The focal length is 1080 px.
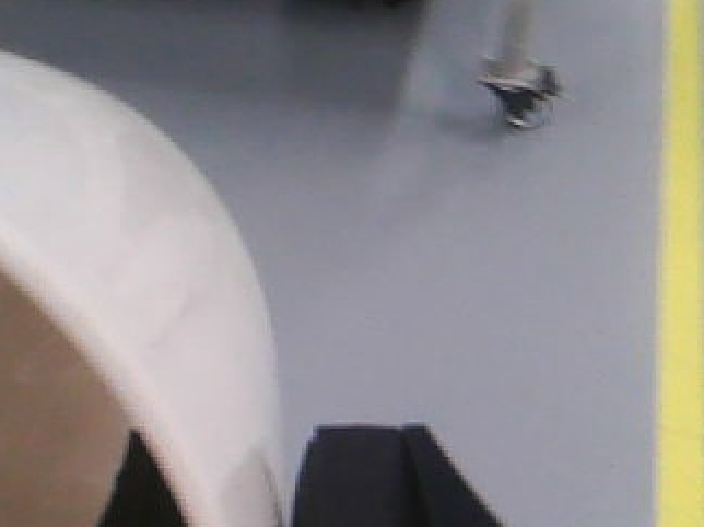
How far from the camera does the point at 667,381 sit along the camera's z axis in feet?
4.373

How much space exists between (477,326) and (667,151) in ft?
1.490

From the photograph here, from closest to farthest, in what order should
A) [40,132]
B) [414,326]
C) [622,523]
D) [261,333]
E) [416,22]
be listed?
[40,132]
[261,333]
[622,523]
[414,326]
[416,22]

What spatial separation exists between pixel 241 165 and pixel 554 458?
625mm

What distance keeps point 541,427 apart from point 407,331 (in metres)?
0.203

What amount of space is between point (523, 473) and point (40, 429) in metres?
1.106

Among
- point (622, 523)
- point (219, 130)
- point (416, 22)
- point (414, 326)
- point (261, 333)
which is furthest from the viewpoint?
point (416, 22)

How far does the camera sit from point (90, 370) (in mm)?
175

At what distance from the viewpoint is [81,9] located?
1.852m

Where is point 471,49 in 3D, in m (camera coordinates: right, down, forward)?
(0.196, -0.353, 1.786)

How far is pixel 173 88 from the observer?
5.601 ft

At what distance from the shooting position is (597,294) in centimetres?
142.6

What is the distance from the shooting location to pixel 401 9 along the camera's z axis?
1.866 meters

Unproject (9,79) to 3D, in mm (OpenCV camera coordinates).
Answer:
(-43, -23, 132)

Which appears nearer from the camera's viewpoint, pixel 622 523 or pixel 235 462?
pixel 235 462

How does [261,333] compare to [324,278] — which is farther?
[324,278]

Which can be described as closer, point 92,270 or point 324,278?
point 92,270

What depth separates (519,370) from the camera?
1337 millimetres

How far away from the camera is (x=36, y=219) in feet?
0.330

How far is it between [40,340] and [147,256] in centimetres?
6.8

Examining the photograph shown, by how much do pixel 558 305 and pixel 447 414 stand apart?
0.762 ft

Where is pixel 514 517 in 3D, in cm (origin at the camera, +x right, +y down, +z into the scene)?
(17.3, 27.1, 119.7)

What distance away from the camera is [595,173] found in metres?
1.583
